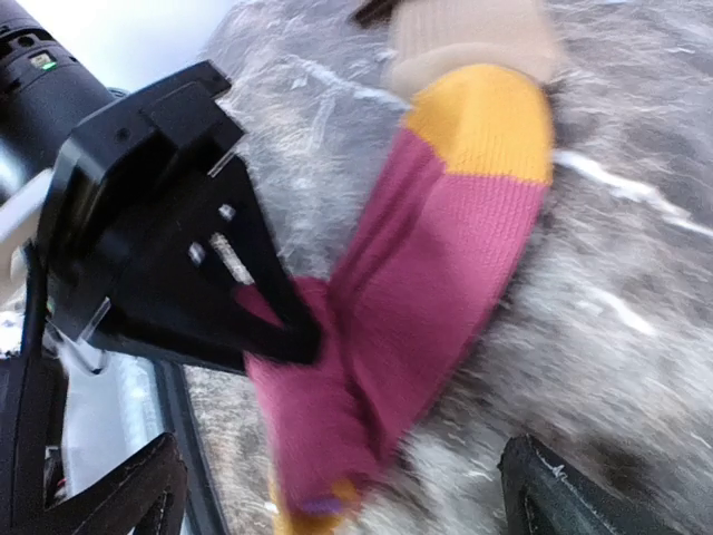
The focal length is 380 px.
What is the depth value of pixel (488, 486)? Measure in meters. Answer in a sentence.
Its depth is about 0.092 metres.
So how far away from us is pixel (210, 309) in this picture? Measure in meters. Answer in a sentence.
Its depth is about 0.108 metres.
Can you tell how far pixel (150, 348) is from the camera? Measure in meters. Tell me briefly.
Somewhere near 0.113 metres.
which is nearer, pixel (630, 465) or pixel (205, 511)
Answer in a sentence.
Pixel (630, 465) is in front.
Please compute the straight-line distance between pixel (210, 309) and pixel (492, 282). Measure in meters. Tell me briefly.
Just about 0.082 metres.
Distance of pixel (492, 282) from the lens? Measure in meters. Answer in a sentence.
It's roughly 0.102 metres from the lens.
